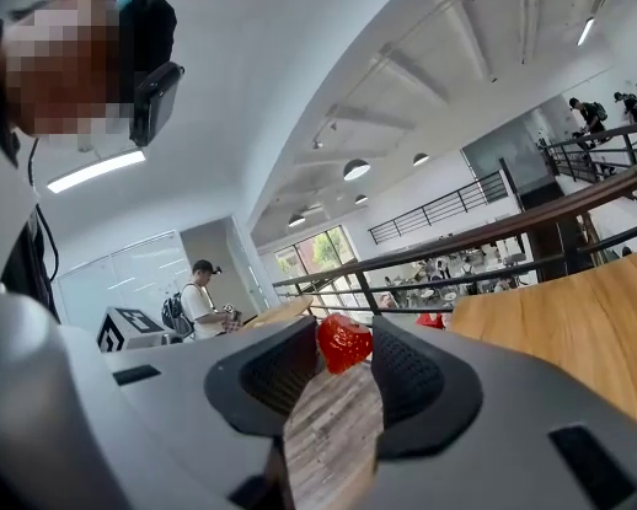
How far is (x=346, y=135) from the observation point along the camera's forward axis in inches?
136.59

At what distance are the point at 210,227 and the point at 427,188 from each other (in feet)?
17.898

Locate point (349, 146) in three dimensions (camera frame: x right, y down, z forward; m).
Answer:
(0.698, -2.559, 3.920)

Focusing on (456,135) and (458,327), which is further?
(456,135)

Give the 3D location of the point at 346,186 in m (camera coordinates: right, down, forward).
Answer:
(0.880, -2.255, 5.780)

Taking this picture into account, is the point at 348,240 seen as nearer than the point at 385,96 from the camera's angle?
No

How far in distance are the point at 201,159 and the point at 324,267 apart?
16.795 feet

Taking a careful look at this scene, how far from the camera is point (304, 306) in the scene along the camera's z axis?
1794 mm

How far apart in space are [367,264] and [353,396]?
42.01 inches

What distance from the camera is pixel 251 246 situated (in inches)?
107.57

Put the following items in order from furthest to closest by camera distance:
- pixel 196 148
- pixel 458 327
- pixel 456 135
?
1. pixel 456 135
2. pixel 196 148
3. pixel 458 327

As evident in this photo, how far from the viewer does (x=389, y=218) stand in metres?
6.176

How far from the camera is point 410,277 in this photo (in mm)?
6708

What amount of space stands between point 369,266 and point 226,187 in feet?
8.172

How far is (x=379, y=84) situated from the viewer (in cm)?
234.6

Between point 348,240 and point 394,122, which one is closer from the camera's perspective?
point 394,122

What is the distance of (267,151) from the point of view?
1.522m

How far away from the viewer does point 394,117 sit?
3.402 meters

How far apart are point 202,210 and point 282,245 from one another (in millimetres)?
3111

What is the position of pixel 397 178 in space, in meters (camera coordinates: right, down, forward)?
(2.509, -2.425, 5.281)

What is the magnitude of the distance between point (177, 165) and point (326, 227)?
15.512 feet

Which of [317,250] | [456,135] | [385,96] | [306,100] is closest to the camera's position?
[306,100]

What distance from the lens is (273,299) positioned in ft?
9.159
